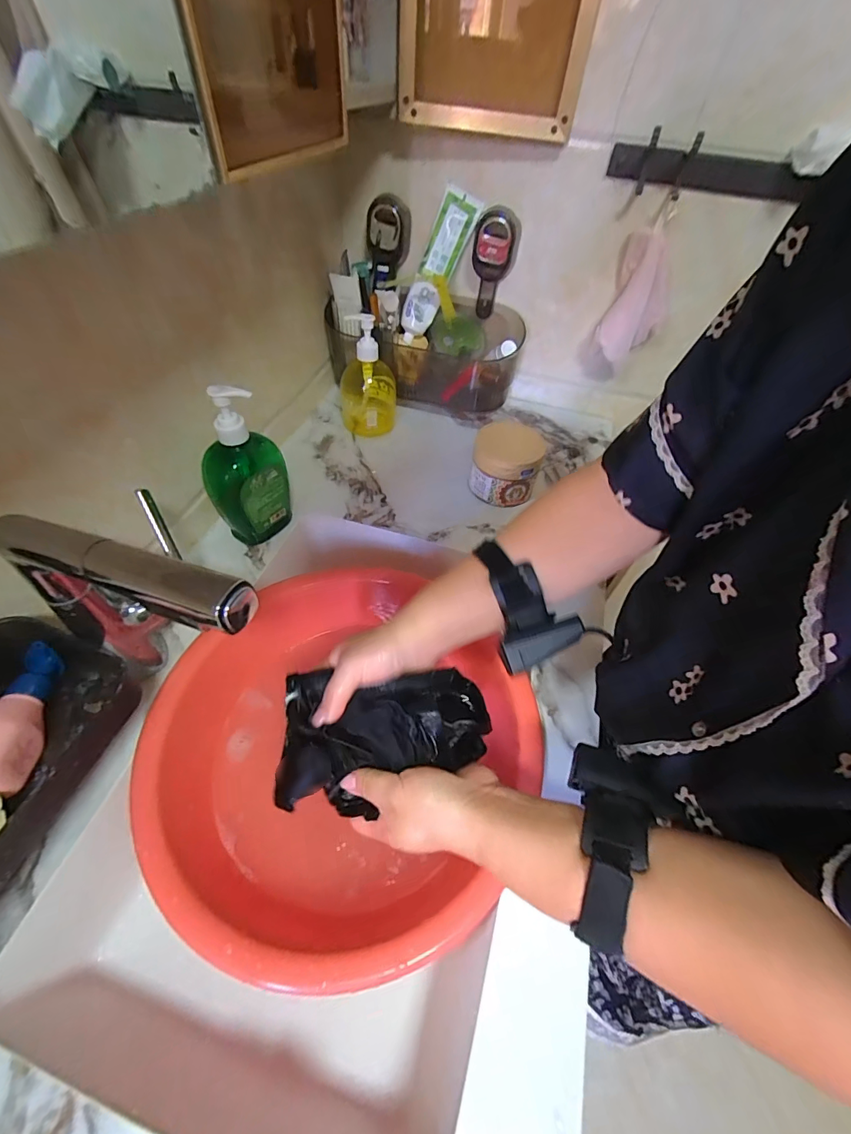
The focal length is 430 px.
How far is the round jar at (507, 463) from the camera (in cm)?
60.1
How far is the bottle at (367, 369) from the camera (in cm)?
65.2
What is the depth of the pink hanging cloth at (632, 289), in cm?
60.4
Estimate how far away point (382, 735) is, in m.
0.325
